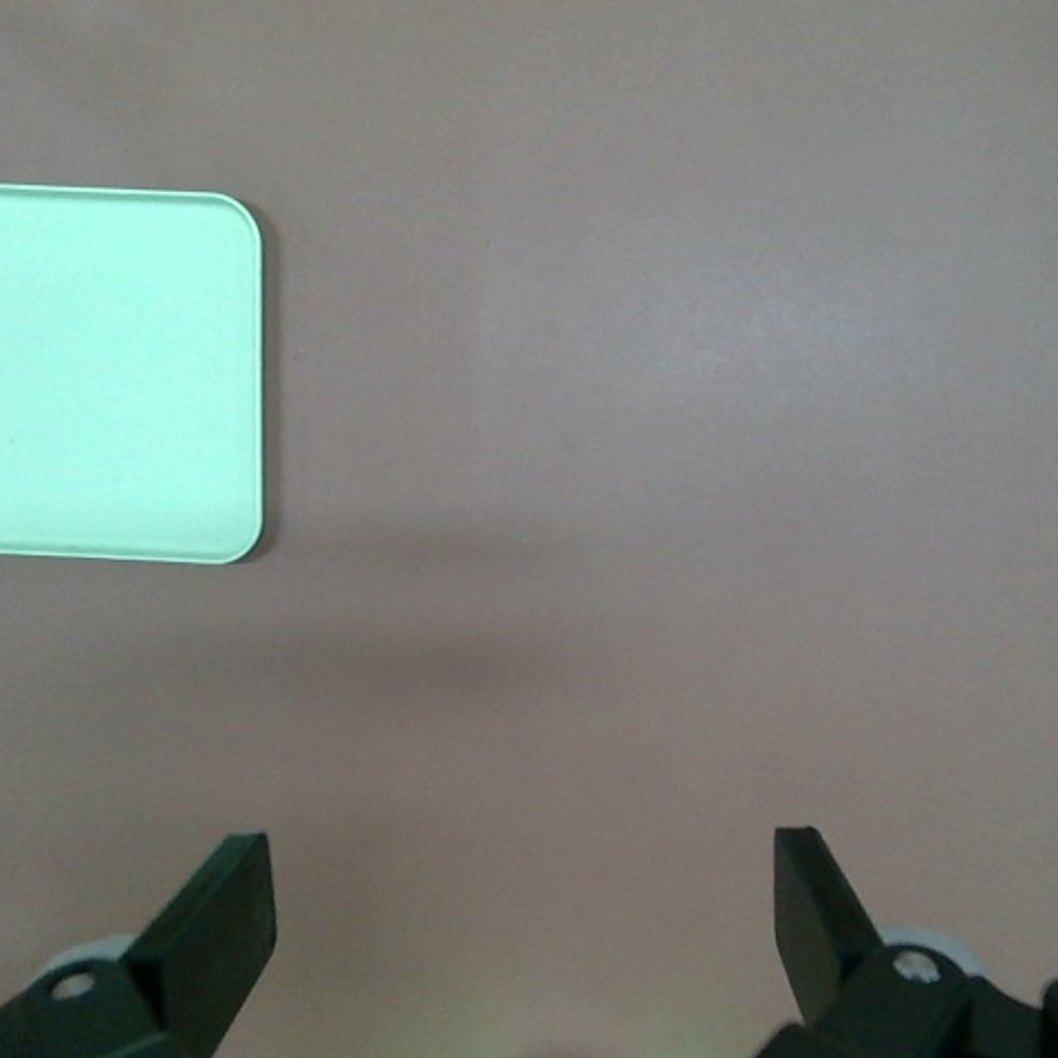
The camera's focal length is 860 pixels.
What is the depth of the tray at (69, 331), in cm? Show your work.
Real size ≈ 26.7 cm
Edges: (66, 188), (66, 554)
Apparent size = 554 − 188 = 366 px
Distance = focal length × real size ÷ apparent size = 860 × 26.7 ÷ 366 = 62.7 cm
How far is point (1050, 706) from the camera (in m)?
0.641
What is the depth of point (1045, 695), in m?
0.640
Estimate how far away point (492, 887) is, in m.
0.672
